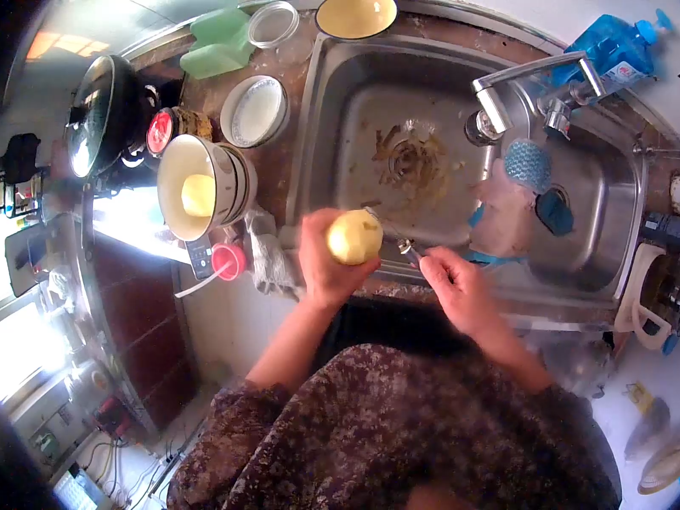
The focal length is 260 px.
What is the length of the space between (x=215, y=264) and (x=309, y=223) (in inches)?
11.34

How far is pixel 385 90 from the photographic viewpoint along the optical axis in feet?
1.60

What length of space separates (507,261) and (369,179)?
1.147 feet

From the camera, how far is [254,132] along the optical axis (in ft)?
1.22

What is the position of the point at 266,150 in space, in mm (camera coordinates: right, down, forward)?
(-134, -182, 428)

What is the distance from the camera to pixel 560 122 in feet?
0.81

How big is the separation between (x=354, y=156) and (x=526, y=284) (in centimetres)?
45.4

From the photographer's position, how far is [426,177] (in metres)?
0.56

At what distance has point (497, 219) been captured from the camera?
1.359ft

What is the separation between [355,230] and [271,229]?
0.664ft

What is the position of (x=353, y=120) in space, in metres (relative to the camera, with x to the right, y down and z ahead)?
(0.024, -0.296, 0.525)

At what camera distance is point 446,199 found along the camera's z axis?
551 mm

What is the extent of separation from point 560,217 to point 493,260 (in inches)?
12.46

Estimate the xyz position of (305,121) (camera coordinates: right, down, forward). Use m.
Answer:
(-0.063, -0.223, 0.399)

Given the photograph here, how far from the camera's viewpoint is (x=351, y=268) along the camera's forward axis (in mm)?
301

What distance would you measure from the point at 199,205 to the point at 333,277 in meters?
0.23

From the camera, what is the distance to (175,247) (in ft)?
1.75

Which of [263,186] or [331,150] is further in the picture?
[331,150]

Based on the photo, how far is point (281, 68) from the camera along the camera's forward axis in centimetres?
38.6
